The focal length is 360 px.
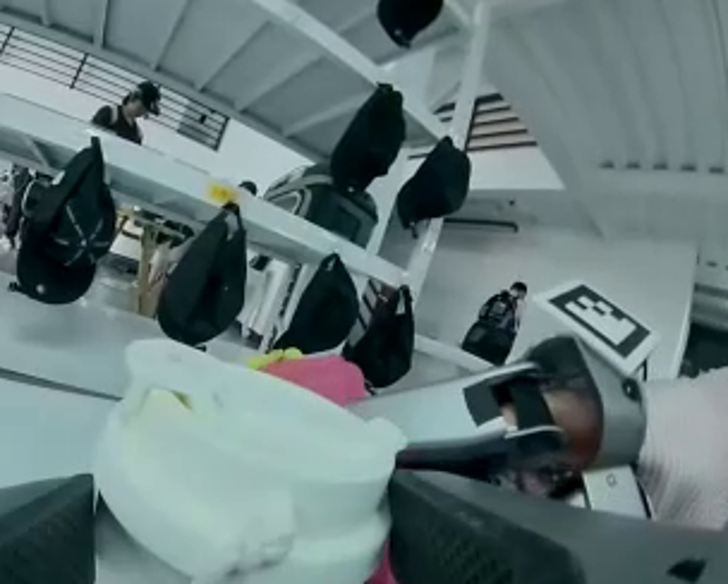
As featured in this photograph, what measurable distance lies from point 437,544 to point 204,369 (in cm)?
6.9

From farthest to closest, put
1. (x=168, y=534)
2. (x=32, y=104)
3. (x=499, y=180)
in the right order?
(x=499, y=180) → (x=32, y=104) → (x=168, y=534)

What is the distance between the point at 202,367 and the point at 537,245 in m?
4.983

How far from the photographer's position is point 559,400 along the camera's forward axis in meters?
0.172

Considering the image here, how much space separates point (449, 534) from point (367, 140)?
2.523ft

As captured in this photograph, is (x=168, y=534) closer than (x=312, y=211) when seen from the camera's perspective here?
Yes

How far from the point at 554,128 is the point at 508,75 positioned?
688 mm

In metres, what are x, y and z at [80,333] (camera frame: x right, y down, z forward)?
(-0.602, 0.091, 0.613)

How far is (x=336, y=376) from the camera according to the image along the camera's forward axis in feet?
0.581

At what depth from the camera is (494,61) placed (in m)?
2.168

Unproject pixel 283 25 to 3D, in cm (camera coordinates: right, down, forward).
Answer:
(-12.9, -56.2, 65.7)

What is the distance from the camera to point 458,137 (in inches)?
41.49

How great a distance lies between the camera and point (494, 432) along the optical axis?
152mm

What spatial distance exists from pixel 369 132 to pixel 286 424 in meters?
0.749

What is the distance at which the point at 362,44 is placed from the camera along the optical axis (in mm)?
1294

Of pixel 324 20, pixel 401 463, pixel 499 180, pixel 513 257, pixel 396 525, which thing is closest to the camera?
pixel 396 525

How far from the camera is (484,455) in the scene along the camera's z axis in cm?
15.4

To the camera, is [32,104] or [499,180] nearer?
[32,104]

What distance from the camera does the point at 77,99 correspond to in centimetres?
376.2

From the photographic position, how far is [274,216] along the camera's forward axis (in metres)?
0.694

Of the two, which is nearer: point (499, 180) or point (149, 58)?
point (149, 58)

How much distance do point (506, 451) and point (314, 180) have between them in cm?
94.9

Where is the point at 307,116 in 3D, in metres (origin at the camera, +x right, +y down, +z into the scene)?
(-0.158, -0.581, 1.130)
